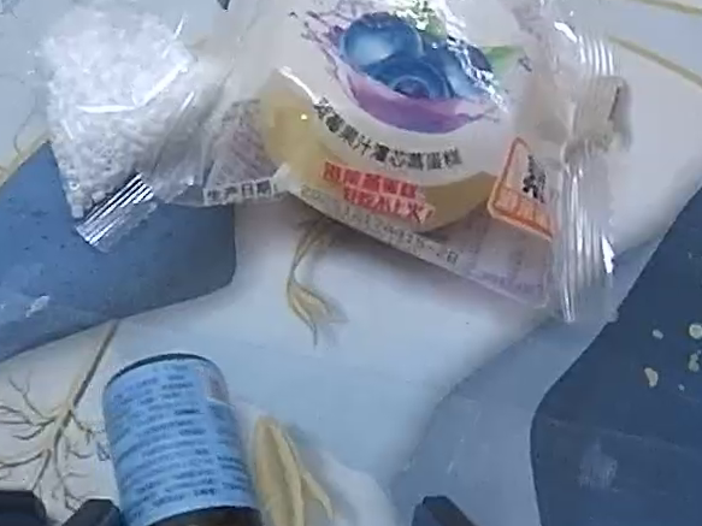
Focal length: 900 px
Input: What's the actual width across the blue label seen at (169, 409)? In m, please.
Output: 0.023 m.
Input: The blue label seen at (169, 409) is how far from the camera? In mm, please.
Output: 161 mm.
